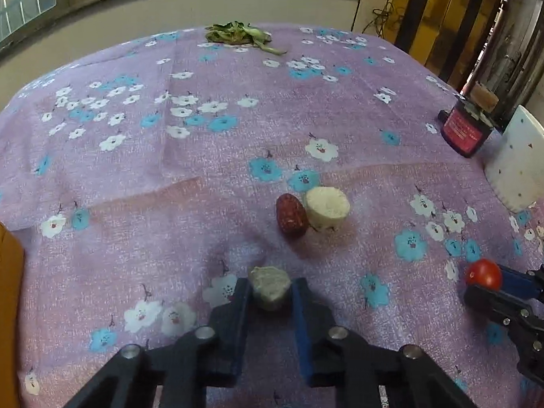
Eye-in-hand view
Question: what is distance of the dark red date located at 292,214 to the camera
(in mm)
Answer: Roughly 134 mm.

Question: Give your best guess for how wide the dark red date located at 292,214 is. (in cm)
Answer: Roughly 1.7 cm.

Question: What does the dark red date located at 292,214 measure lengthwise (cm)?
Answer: Roughly 2.7 cm.

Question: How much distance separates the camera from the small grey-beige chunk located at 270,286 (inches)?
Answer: Roughly 4.6 in.

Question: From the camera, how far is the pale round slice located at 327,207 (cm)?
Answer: Roughly 13.9 cm.

